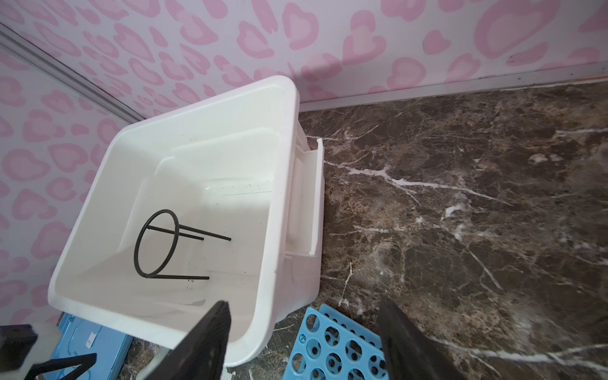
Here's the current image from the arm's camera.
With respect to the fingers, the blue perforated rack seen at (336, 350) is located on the right.
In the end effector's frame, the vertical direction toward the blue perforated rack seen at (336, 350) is down.
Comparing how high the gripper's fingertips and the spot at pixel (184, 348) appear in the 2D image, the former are higher.
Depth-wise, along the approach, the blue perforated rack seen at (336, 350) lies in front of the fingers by 6.2 centimeters.
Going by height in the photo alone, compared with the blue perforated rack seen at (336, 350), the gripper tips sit higher.
